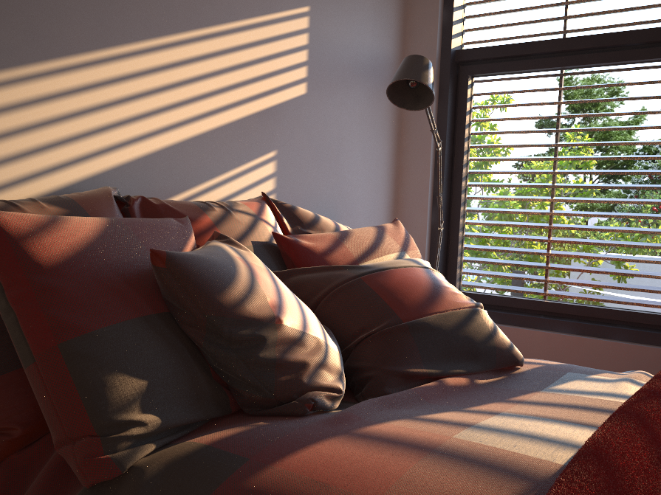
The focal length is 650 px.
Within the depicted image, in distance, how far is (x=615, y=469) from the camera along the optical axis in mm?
1001

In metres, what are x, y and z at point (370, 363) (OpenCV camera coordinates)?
(0.11, 0.31, 1.74)

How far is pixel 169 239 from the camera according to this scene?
1.72 metres

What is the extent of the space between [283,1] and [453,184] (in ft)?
4.61

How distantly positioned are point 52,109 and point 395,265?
1.14 m

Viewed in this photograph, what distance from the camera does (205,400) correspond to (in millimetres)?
1434

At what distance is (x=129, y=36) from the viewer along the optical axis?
2.16 m

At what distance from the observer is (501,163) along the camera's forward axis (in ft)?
11.6

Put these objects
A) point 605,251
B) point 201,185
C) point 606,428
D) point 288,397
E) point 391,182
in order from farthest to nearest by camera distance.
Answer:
point 391,182
point 605,251
point 201,185
point 288,397
point 606,428

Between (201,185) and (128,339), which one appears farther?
(201,185)

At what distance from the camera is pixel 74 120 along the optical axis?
201cm

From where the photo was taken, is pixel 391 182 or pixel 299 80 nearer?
pixel 299 80

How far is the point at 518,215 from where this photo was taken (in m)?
3.49

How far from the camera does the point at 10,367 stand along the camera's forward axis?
1377 millimetres

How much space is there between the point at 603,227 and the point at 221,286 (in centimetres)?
239

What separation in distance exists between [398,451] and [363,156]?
7.65 ft

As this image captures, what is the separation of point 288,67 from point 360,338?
1.48 m

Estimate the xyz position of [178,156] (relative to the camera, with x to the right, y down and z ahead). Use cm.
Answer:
(-55, -33, 236)

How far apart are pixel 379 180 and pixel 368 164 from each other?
0.47 ft

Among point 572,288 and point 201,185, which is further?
point 572,288

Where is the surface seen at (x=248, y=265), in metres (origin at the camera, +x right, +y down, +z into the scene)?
(-0.21, 0.05, 1.68)

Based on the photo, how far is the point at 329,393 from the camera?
1.49 m

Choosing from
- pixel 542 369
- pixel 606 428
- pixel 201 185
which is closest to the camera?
pixel 606 428
